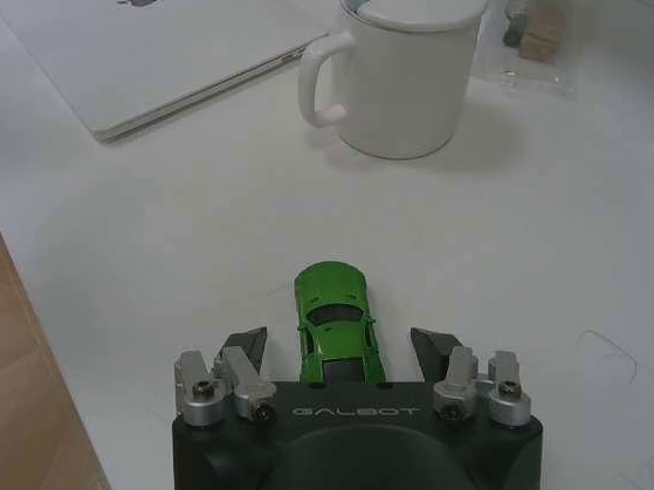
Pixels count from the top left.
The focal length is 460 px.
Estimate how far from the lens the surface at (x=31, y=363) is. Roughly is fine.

102 cm

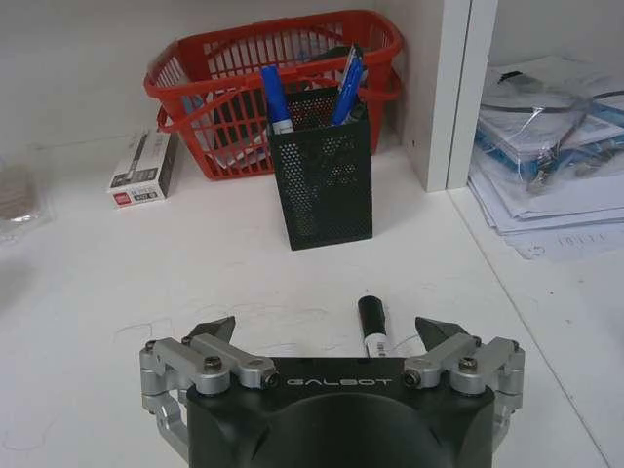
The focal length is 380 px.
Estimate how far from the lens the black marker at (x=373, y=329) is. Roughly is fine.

25 cm

